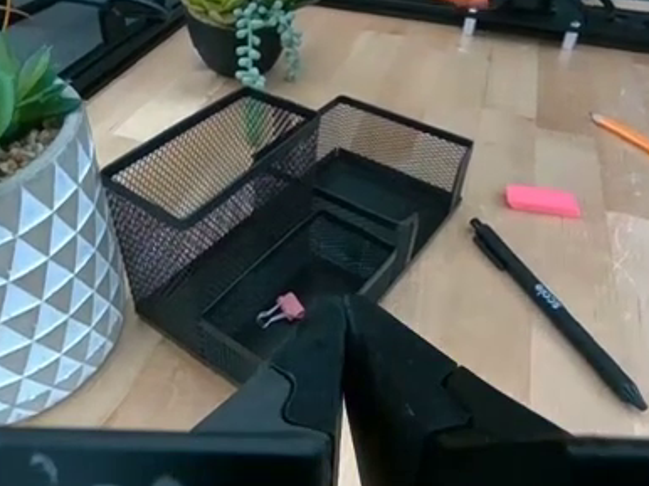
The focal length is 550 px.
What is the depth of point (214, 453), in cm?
3.5
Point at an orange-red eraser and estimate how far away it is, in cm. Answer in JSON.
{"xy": [537, 200], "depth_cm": 37.5}
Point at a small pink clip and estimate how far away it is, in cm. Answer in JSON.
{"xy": [288, 310], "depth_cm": 29.7}
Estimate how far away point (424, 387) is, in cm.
6.7
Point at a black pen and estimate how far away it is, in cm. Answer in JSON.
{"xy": [493, 246], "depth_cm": 33.9}
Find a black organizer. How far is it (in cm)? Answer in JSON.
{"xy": [279, 197], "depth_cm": 32.1}
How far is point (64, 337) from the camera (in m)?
0.24
